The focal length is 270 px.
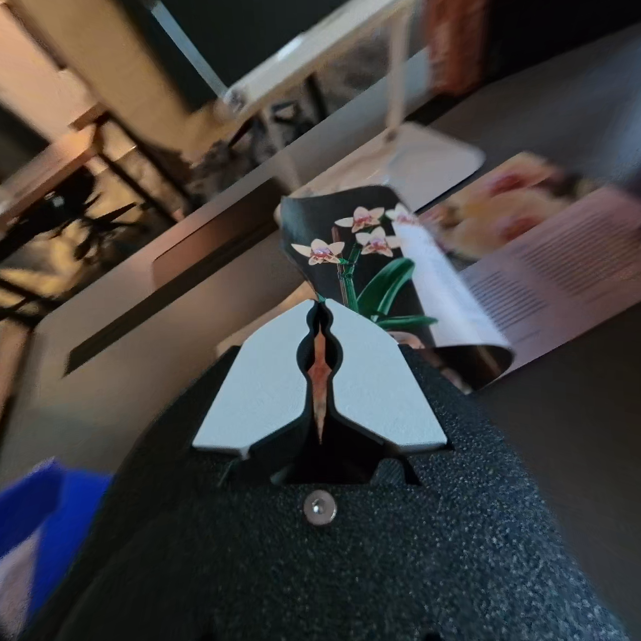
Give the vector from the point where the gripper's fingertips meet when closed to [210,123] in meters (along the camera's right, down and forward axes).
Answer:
(-0.084, -0.140, 0.060)

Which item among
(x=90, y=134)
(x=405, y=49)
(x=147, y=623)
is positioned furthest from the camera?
(x=90, y=134)

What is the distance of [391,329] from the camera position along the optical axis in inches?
6.24

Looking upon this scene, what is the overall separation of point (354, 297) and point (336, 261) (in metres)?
0.030

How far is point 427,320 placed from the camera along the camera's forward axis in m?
0.160

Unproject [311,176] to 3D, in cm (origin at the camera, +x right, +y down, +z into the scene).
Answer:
(-1.4, -21.7, 40.4)

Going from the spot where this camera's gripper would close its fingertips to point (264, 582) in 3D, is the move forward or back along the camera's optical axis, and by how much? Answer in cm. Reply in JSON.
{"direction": "back", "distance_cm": 10.3}

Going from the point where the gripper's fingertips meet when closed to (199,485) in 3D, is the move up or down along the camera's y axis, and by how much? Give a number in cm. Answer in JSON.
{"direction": "down", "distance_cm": 4.4}

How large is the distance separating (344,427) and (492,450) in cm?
3.4

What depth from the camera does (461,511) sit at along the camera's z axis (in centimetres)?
4.9

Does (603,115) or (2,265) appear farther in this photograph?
(2,265)

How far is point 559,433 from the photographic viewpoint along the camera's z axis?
0.162 metres

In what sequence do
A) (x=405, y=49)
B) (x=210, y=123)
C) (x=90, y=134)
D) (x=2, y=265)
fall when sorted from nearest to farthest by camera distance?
(x=210, y=123)
(x=405, y=49)
(x=90, y=134)
(x=2, y=265)

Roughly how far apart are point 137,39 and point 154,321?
293 mm

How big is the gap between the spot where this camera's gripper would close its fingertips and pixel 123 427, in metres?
0.297

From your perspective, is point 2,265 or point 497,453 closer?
point 497,453

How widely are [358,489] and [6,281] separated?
8.383 feet

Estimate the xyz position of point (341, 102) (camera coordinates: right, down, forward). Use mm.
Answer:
(153, -1598, 1969)

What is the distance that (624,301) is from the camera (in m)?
0.182

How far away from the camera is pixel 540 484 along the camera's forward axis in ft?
0.507

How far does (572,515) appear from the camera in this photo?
0.144 metres

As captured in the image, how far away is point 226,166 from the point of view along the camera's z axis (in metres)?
2.186

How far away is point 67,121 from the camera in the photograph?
138.04 inches

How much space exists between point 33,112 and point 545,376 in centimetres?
559.0

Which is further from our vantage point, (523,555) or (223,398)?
(223,398)

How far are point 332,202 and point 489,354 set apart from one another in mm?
157

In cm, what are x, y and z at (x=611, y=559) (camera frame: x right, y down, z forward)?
(14.3, 11.8, 13.2)
